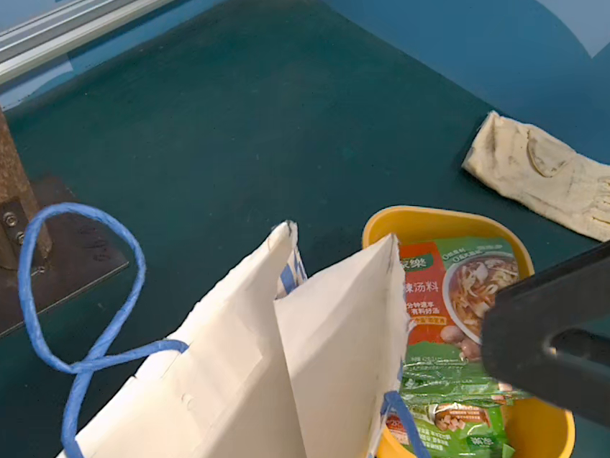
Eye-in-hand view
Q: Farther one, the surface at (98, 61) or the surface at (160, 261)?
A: the surface at (98, 61)
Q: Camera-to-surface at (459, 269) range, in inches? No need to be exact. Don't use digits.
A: eighteen inches
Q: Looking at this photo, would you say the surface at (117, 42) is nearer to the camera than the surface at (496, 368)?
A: nope
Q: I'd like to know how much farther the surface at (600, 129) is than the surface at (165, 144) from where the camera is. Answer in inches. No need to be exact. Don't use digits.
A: five inches
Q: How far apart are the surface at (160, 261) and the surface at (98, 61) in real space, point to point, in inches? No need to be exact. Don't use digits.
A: eleven inches
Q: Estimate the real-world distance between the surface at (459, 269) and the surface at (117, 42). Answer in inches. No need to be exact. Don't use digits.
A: nineteen inches
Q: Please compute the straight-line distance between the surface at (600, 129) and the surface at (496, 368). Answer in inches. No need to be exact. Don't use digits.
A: twenty-seven inches
